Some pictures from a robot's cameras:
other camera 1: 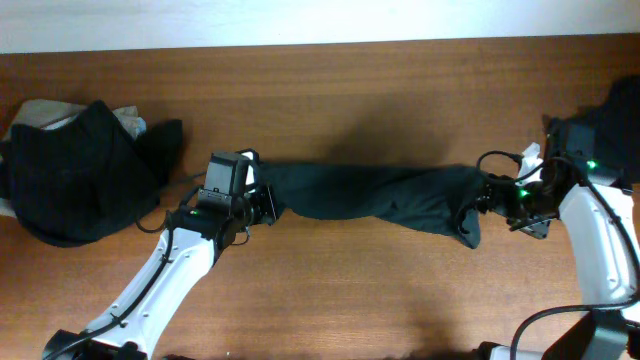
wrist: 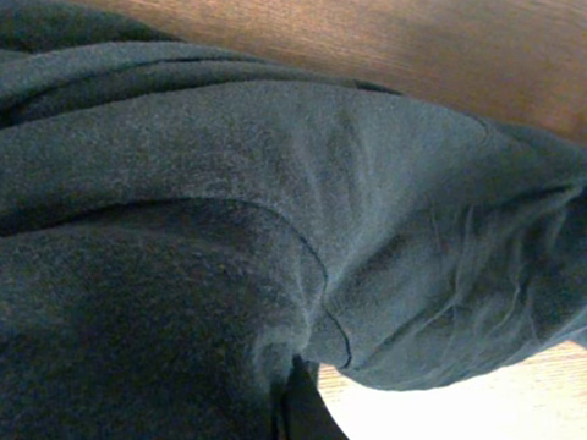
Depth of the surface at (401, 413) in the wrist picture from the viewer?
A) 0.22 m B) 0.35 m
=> A
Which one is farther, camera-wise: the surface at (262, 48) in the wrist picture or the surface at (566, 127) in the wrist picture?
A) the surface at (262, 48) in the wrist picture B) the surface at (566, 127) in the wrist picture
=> B
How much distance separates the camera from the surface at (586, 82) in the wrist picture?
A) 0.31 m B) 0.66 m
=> A
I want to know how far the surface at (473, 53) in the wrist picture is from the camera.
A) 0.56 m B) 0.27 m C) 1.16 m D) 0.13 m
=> B
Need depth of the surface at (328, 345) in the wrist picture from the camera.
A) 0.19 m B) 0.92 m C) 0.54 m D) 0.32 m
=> A
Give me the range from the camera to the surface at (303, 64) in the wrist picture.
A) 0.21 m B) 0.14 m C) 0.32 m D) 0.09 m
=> A
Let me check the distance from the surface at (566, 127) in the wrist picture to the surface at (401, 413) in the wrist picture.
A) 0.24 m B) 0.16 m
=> A
